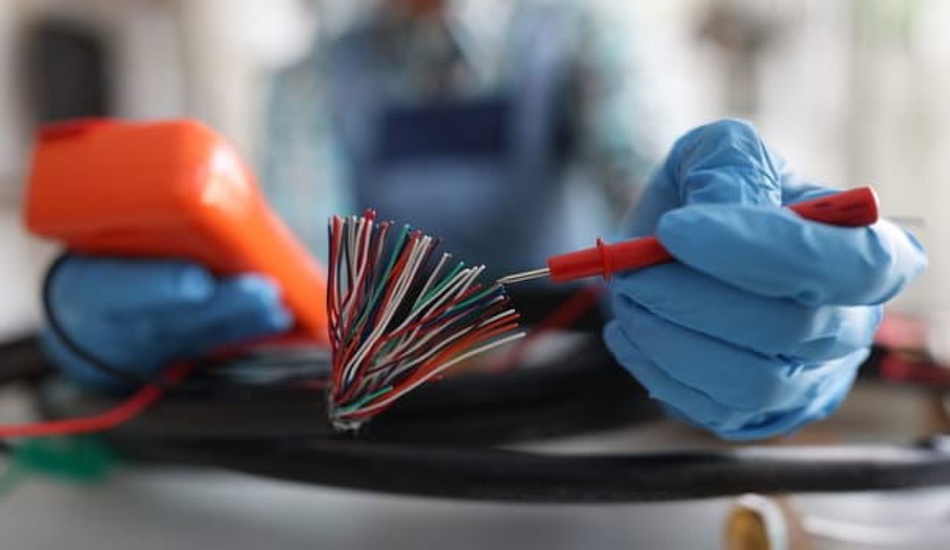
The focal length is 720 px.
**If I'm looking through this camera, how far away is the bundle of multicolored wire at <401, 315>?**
Somewhere near 9.5 in.

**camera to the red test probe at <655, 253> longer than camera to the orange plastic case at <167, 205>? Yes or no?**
no

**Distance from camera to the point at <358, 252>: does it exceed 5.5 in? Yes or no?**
yes

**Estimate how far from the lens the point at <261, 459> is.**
Close to 11.3 in.

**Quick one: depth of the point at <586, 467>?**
Estimated at 10.2 in.

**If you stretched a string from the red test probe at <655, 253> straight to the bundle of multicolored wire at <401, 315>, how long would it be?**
~3.3 in

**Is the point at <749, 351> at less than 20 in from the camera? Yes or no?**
yes

